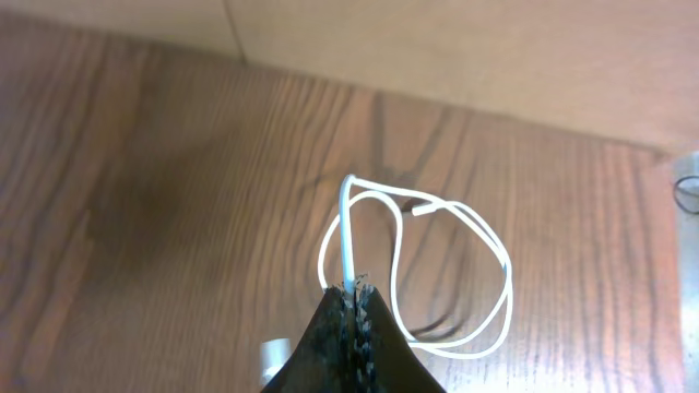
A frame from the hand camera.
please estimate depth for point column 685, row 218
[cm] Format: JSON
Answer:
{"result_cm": 29.1}
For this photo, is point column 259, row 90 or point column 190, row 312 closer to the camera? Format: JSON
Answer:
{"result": "point column 190, row 312"}
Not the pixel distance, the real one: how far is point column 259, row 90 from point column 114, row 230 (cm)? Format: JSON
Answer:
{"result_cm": 16.3}
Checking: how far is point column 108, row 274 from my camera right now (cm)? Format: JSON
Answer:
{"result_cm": 26.3}
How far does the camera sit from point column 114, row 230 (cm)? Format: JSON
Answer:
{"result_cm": 27.3}
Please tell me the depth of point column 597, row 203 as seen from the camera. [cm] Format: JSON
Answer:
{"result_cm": 29.3}
